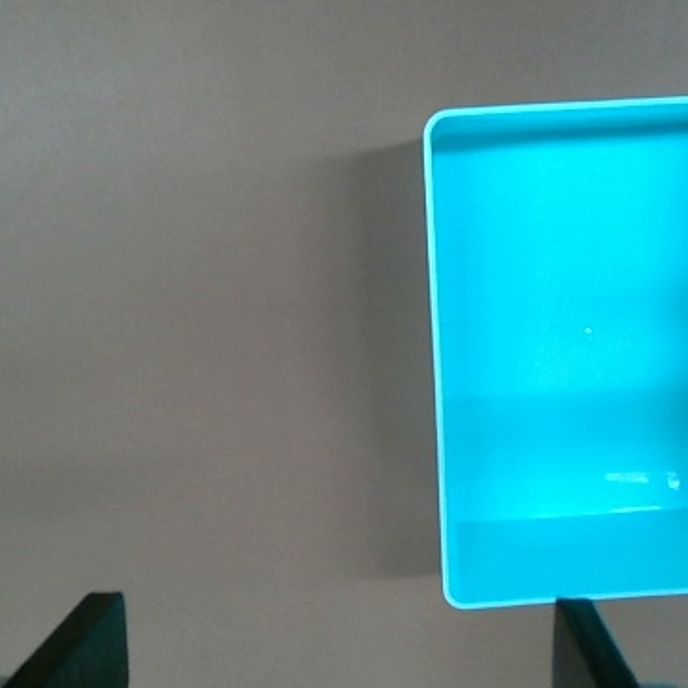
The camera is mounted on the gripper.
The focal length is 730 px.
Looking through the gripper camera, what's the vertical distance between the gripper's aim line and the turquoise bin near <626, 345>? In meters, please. 0.022 m up
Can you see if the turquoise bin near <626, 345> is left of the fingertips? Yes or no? no
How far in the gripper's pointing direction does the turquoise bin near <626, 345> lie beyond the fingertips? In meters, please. 0.336 m
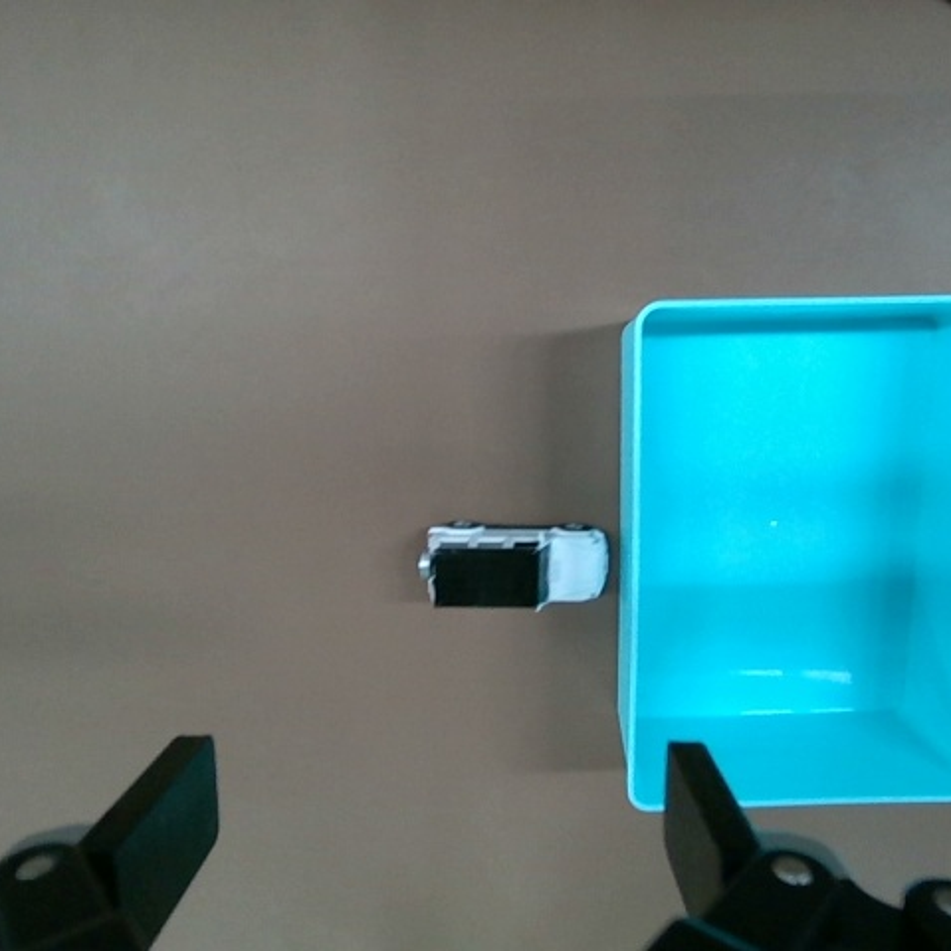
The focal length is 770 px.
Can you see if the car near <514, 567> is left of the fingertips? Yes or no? no
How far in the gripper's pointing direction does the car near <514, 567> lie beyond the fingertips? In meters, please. 0.296 m
